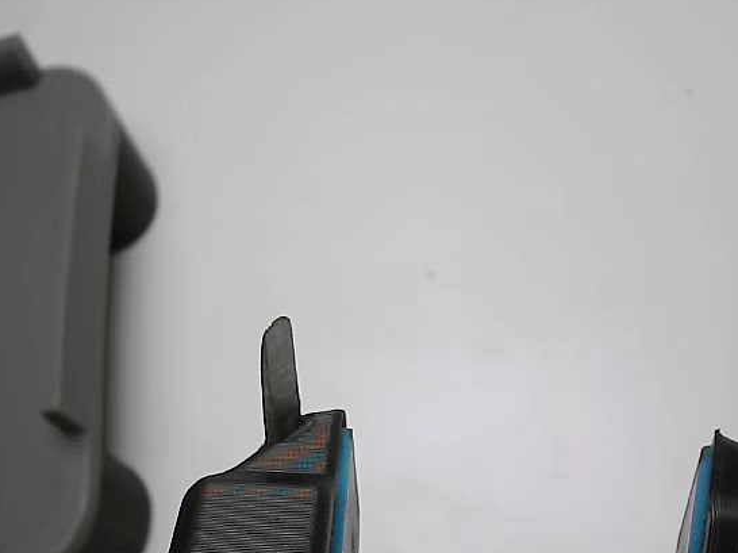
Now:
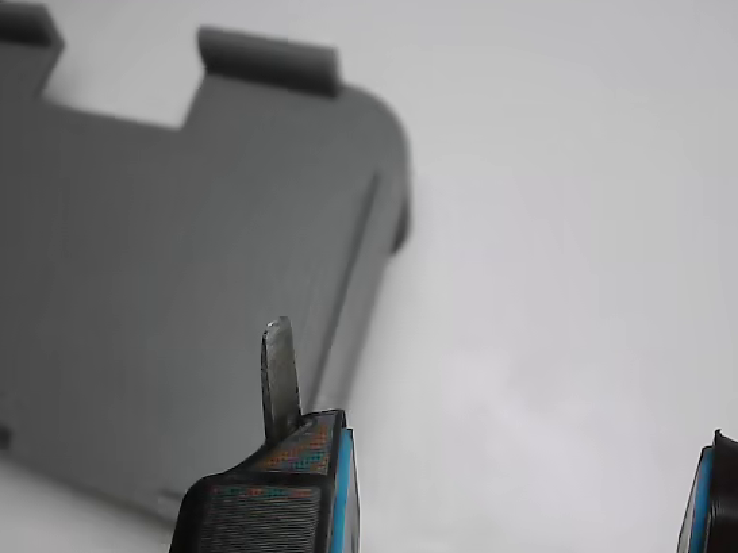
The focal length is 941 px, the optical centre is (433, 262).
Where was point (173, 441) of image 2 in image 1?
out of view
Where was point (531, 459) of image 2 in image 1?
[345, 389]
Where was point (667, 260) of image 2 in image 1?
[430, 128]
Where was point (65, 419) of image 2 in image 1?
out of view
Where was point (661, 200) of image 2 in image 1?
[406, 73]
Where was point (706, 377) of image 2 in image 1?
[517, 232]
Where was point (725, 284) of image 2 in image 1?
[506, 129]
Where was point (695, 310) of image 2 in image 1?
[479, 167]
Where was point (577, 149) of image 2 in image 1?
[302, 59]
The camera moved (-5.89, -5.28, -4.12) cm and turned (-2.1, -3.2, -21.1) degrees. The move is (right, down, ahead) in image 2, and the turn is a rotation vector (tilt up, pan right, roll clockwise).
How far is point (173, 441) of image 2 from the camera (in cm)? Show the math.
Match in image 1: out of view, so can't triangulate
Estimated depth ≈ 28.3 cm
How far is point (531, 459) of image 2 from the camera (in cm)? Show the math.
Match in image 1: (345, 389)
Lens distortion: small
With the camera's turn undone = (345, 389) rotated by (2.1, 3.2, 21.1) degrees = (364, 324)
Parallax in x = 364 - 531 = -167 px
Pixels from centre = 364 - 433 = -69 px
Depth = (focal length * move right - pixels from centre * move ahead) / parallax = (941 * (-5.89) - (-69) * (-4.12)) / (-167) = (-5542.49 - 284.28) / (-167) = -5826.77 / (-167) = 34.9 cm
